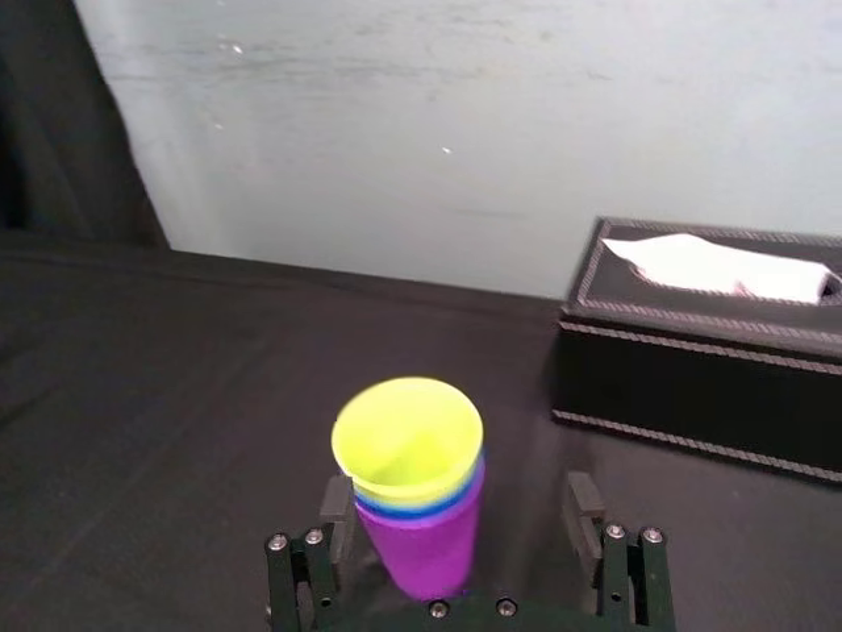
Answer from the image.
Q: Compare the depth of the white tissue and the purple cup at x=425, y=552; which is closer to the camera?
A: It looks like the purple cup is nearer.
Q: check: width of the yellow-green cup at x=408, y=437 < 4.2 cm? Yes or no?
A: no
